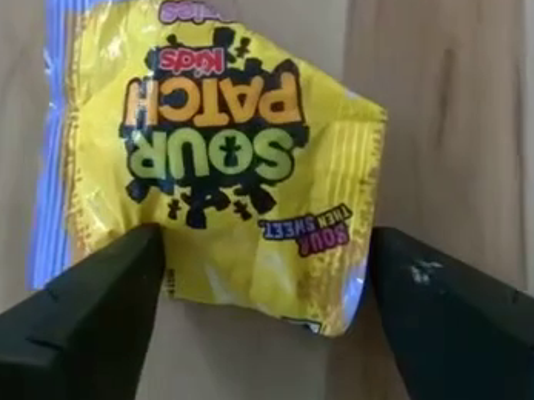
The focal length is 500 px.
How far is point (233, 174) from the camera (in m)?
0.09
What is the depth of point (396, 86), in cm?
11.0
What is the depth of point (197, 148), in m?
0.09
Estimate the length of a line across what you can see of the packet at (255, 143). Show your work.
True size: about 6.8 cm
Edges: (49, 109), (377, 163)
Size in pixels = sqrt((377 - 49)^2 + (163 - 109)^2) = 332 px
